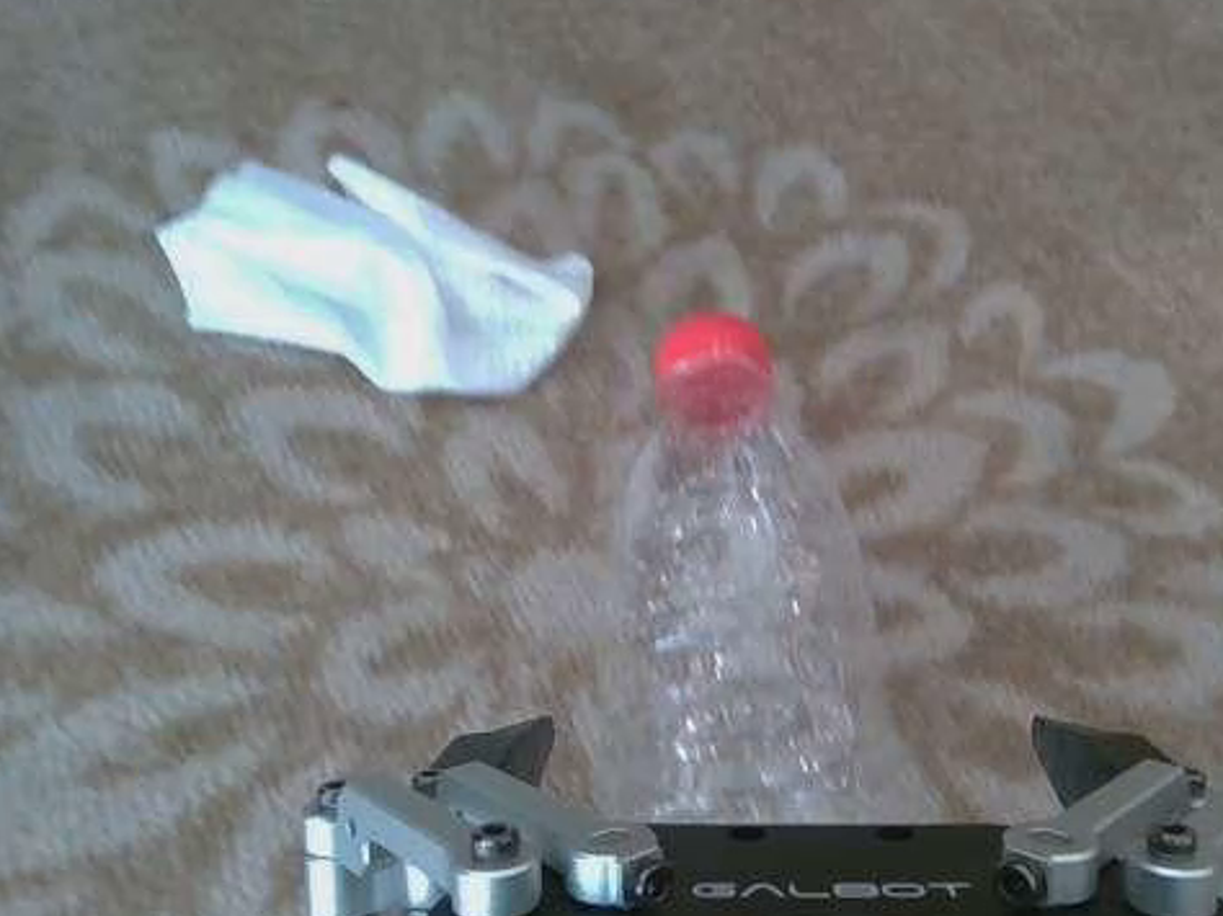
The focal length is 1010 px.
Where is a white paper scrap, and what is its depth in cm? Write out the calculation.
Pixel: (375, 295)
Edges: (183, 214), (568, 339)
Apparent size = √((568 − 183)² + (339 − 214)²) = 405 px
Real size ≈ 11.4 cm
Depth = focal length × real size ÷ apparent size = 1010 × 11.4 ÷ 405 = 28.4 cm
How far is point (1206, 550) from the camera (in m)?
0.316
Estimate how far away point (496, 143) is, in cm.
36.3
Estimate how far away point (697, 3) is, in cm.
44.5
